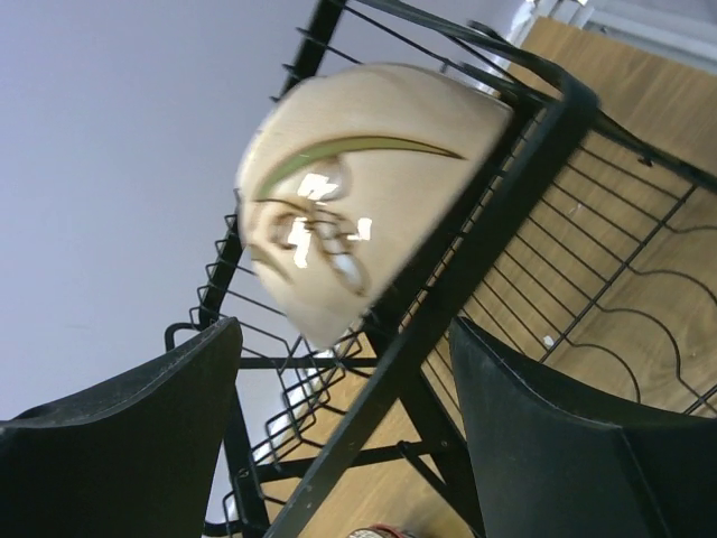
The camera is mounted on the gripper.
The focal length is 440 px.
Query: How far back from the lens is the beige bowl at <366, 151>? Answer in centimetres. Roughly is fine.
Result: 12 cm from the camera.
Query: Is the gripper's aim off the beige bowl at <366, 151> by no more than 3 cm? Yes or no?
Result: No
